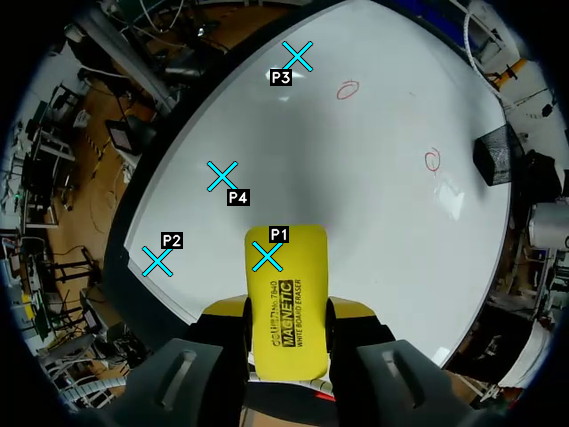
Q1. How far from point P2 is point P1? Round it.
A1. Around 8 in

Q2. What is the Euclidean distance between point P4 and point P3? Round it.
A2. Around 8 in

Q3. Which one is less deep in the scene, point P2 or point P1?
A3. Point P1

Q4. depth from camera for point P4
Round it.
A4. Around 8 in

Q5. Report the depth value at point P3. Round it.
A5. Around 8 in

